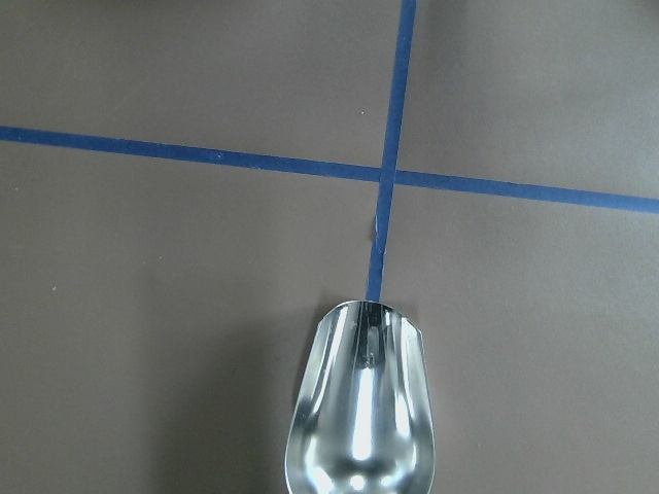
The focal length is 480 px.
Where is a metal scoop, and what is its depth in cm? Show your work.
Pixel: (360, 436)
Edges: (299, 397), (428, 397)
Span in pixels = 428 − 299 = 129 px
Real span ≈ 9.0 cm
Depth = focal length × real span ÷ span in pixels = 480 × 9.0 ÷ 129 = 33.5 cm
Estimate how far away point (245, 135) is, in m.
0.332
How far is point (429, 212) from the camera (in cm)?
33.6
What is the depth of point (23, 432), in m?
0.342
